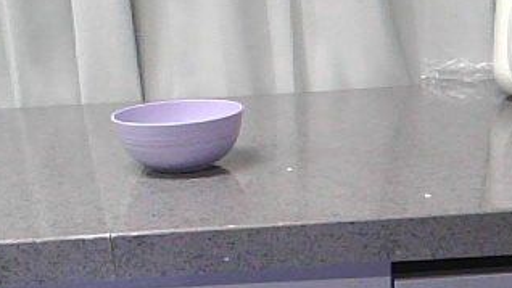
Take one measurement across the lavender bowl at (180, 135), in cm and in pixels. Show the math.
Physical size ≈ 11.4 cm
Endpoints: (119, 135), (237, 135)
Size in pixels = 237 - 119 = 118 px
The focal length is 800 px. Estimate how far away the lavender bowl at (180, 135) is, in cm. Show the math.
Depth = focal length · physical size / size in pixels = 800 · 11.4 / 118 = 77.3 cm
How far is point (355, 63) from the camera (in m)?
1.246
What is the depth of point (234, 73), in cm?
124.1
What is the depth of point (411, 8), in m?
1.240
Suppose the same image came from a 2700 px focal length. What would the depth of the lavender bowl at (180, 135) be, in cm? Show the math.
Depth = focal length · physical size / size in pixels = 2700 · 11.4 / 118 = 260.8 cm
